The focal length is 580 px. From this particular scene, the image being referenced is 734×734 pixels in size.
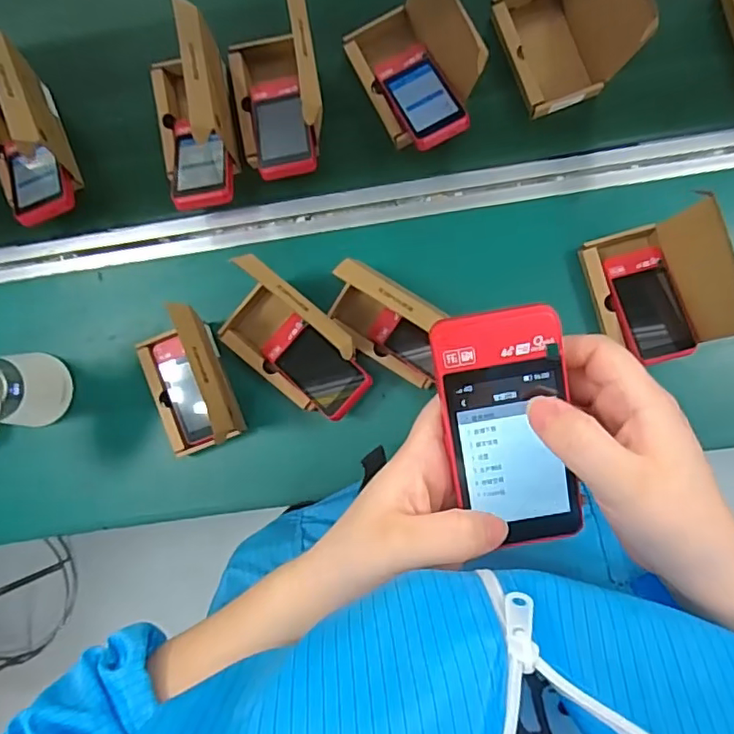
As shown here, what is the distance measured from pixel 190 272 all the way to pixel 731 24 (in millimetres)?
710

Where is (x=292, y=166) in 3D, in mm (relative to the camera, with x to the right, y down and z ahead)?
(-83, -227, 663)

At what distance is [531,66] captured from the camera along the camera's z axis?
2.219 feet

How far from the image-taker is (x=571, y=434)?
0.819ft

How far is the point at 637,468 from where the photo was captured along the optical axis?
0.24 metres

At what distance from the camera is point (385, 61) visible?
0.69 metres

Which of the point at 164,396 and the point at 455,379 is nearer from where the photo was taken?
the point at 455,379

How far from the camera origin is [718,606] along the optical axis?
251 millimetres

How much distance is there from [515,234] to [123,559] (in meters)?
1.39

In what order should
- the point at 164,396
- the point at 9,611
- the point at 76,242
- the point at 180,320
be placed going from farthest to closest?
the point at 9,611 → the point at 76,242 → the point at 164,396 → the point at 180,320

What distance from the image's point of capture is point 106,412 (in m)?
0.69

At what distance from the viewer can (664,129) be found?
691 millimetres

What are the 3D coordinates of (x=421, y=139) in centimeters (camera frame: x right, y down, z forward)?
(6.1, -25.4, 64.8)

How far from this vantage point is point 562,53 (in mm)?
696

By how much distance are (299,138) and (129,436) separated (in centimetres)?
39.9

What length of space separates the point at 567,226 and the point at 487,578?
0.53 metres

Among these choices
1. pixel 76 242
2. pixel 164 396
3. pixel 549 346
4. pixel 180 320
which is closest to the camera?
pixel 549 346

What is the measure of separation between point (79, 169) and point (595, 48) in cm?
63.7

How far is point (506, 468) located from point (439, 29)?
21.62 inches

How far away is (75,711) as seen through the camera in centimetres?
30.7

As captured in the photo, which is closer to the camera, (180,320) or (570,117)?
(180,320)

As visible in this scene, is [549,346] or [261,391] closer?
[549,346]

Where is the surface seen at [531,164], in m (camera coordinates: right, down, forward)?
(0.197, -0.241, 0.685)
